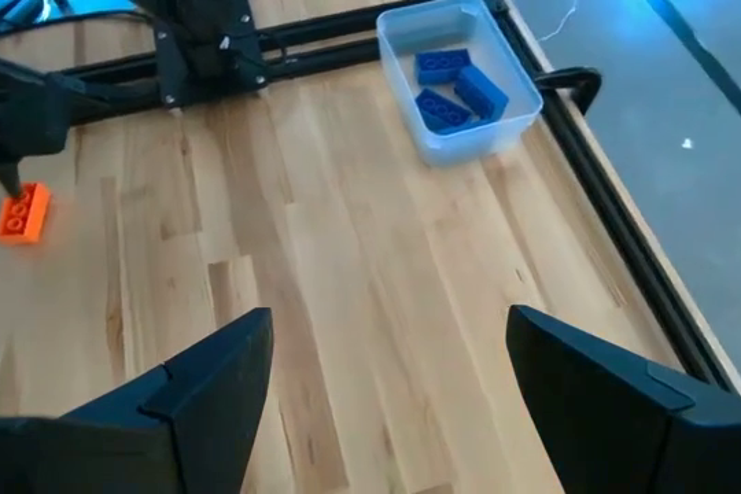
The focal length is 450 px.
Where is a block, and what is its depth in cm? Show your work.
Pixel: (19, 221)
Endpoints: (2, 208), (44, 219)
Apparent size = √((44 − 2)² + (219 − 208)²) = 43 px
Physical size ≈ 4.3 cm
Depth = focal length × physical size / apparent size = 450 × 4.3 / 43 = 45.0 cm
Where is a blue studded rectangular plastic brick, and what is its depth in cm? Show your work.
Pixel: (437, 63)
Endpoints: (417, 70), (470, 64)
Apparent size = √((470 − 417)² + (70 − 64)²) = 53 px
Physical size ≈ 6.5 cm
Depth = focal length × physical size / apparent size = 450 × 6.5 / 53 = 55.2 cm
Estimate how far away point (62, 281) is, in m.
0.449
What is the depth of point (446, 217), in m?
0.477
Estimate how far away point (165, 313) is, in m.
0.434
